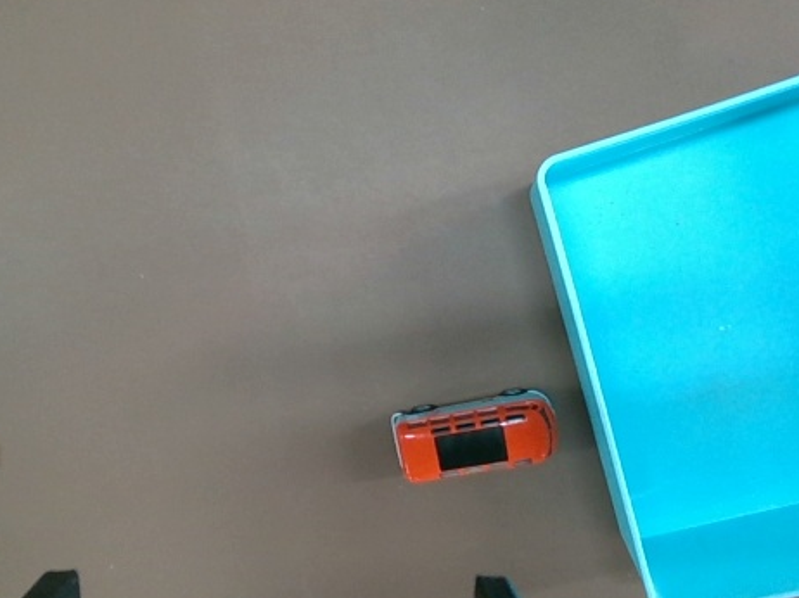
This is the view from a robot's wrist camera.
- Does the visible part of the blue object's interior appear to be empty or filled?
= Empty
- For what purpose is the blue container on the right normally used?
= It is normally used for holding or storing items.
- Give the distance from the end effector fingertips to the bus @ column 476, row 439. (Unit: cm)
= 34.7
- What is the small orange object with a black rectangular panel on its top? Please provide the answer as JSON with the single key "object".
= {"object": "toy vehicle"}
